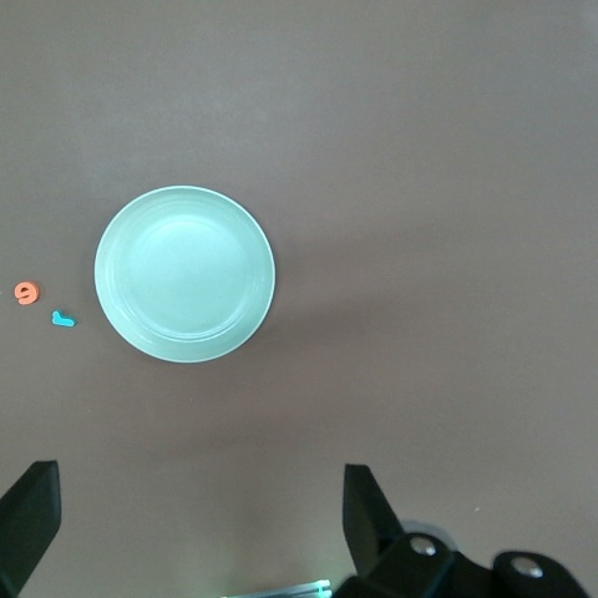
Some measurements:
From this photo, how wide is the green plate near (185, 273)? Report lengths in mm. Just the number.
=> 200
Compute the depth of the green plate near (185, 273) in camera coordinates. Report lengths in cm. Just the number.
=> 55.5
